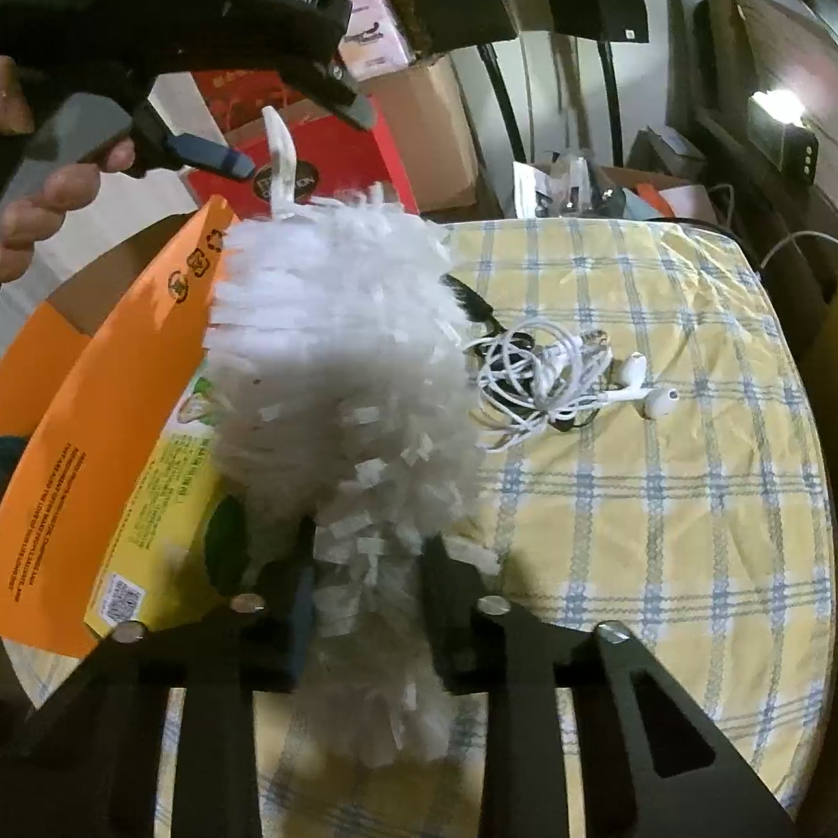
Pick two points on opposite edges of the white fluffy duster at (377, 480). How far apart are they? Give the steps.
Real span ≈ 7.0 cm
Edge pixels: (243, 490), (475, 473)
Apparent span = √((475 − 243)² + (490 − 473)²) = 233 px
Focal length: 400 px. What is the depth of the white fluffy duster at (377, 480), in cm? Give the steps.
Depth = focal length × real span ÷ apparent span = 400 × 7.0 ÷ 233 = 12.0 cm
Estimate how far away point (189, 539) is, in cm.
11.3
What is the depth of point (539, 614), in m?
0.116
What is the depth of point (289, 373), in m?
0.115
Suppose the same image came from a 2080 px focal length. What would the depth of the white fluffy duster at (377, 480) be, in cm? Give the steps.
Depth = focal length × real span ÷ apparent span = 2080 × 7.0 ÷ 233 = 62.5 cm
